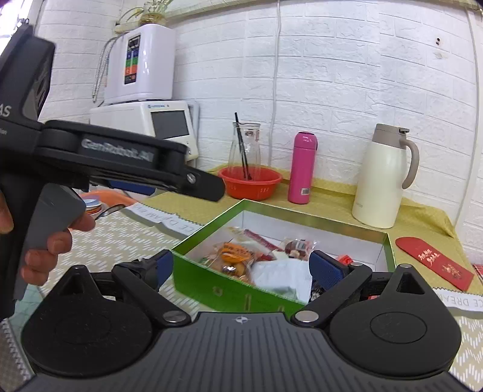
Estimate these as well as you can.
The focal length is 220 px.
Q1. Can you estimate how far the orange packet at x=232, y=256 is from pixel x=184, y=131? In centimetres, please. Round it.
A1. Best guess: 61 cm.

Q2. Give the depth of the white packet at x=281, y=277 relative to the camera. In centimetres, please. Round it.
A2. It's 24 cm away.

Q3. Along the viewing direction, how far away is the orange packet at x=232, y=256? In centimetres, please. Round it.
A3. Roughly 26 cm.

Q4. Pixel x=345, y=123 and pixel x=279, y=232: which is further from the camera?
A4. Pixel x=345, y=123, I'd say.

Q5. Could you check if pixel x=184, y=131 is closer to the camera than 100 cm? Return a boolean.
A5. true

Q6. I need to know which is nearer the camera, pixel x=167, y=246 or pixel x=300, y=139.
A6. Pixel x=167, y=246 is closer.

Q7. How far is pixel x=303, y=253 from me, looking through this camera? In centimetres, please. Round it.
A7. Estimated at 35 cm.

